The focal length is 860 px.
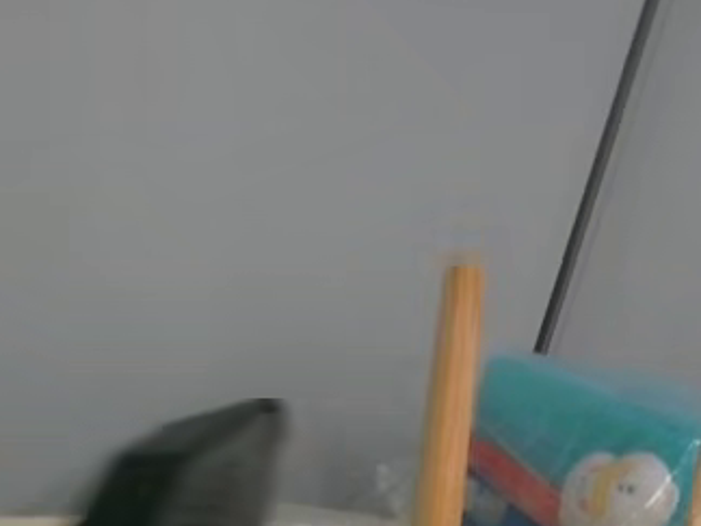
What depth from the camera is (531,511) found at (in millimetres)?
459

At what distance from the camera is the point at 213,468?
82 mm

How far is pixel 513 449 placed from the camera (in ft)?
1.604

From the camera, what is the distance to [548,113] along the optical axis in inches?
29.97

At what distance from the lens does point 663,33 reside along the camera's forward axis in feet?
2.526

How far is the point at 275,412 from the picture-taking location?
0.330ft

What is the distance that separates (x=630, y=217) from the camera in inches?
31.25

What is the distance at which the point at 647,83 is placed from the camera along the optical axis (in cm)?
77.6

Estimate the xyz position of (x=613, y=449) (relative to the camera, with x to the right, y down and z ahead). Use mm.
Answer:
(140, 99, 436)

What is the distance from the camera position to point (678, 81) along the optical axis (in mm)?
780
